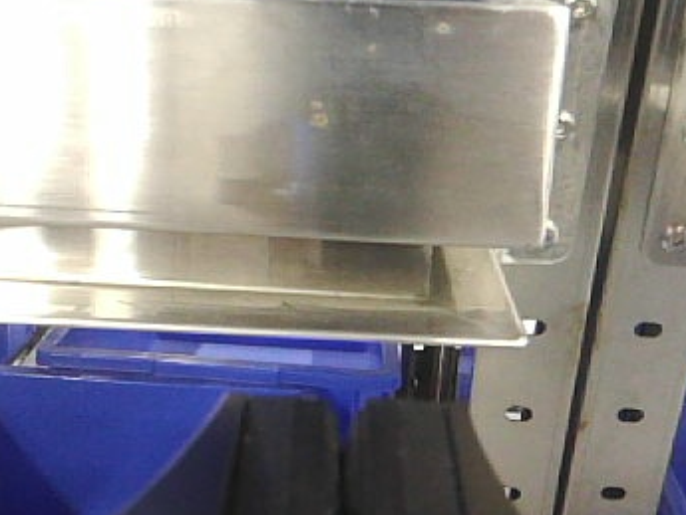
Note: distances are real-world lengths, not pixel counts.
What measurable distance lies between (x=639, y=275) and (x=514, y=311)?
0.158m

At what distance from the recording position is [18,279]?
1.012ft

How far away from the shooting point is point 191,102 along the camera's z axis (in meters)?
0.267

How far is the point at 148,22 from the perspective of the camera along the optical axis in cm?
25.9

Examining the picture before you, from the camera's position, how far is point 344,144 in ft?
0.894

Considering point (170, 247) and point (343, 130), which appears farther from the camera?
point (170, 247)

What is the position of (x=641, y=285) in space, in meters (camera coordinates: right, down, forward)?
(0.133, 0.012, 0.442)

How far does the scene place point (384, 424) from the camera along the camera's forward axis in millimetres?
113

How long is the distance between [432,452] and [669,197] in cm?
34.1

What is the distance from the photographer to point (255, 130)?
10.64 inches

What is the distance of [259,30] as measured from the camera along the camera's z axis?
260 millimetres

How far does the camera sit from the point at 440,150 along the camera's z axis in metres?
0.273

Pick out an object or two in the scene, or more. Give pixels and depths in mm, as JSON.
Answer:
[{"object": "steel rail", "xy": [148, 102], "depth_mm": 267}]

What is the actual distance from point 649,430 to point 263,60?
30.3 centimetres

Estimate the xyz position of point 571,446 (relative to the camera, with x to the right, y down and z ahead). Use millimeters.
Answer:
(111, 92, 482)

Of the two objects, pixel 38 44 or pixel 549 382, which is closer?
pixel 38 44

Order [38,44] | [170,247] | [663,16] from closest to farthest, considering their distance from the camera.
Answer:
1. [38,44]
2. [170,247]
3. [663,16]

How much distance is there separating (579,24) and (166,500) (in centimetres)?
33.0
